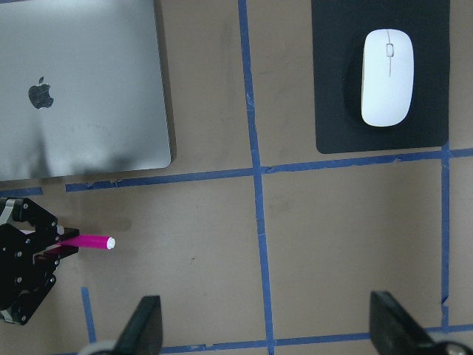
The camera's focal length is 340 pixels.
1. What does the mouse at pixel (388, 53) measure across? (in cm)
5.9cm
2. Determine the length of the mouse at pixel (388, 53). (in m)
0.112m
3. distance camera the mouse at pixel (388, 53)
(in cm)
39.3cm
